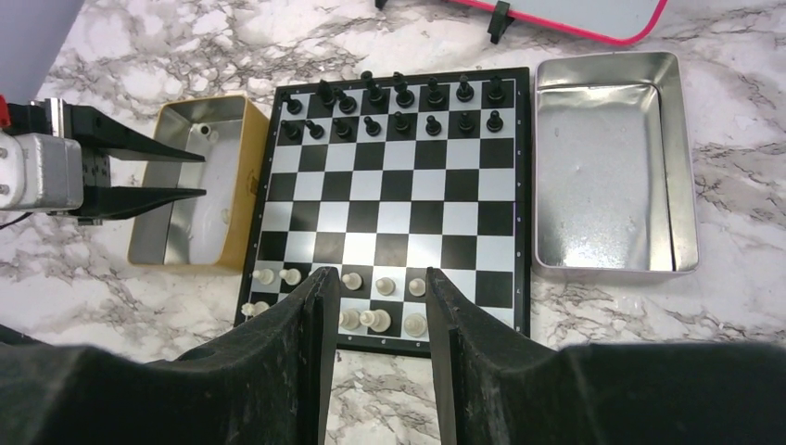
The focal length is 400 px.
How far in front of the end effector tip, along its axis, is the board seen at column 388, row 204, in centimetres? approximately 18.5 centimetres
How far laterally do the gripper fingers have to travel to be aligned with the silver metal tray seen at column 614, row 212, in centimetres? right 19.8 centimetres
